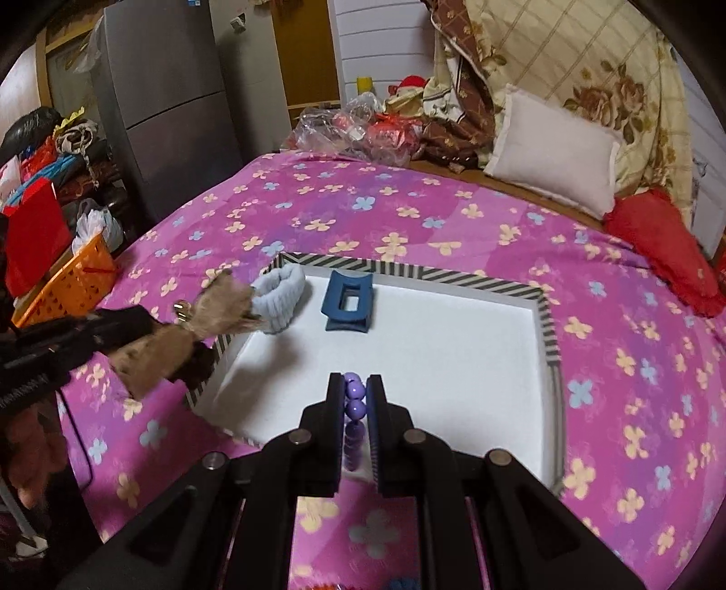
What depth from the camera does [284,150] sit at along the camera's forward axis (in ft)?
2.824

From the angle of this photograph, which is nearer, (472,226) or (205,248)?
(472,226)

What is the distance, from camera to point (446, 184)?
537mm

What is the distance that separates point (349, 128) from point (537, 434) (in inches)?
37.41

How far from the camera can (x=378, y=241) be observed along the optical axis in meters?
0.408

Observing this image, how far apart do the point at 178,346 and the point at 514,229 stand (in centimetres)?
47.9

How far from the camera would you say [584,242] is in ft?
1.127

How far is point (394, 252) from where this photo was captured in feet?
1.199

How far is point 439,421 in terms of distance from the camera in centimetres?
22.0

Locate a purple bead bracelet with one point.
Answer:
(354, 400)

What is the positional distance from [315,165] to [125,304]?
22.92 inches

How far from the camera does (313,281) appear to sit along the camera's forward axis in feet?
1.160

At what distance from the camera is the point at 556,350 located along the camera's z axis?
20.8 centimetres

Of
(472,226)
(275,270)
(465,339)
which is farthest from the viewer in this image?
(472,226)

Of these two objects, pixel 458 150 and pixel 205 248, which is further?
pixel 458 150

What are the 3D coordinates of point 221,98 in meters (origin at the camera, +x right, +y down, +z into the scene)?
(-0.626, -1.032, 0.948)

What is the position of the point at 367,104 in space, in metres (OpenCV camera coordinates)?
(0.060, -0.706, 0.757)

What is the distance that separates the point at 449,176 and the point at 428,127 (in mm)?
198

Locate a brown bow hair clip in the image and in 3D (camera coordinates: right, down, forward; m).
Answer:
[182,336], at (-0.103, 0.016, 0.148)
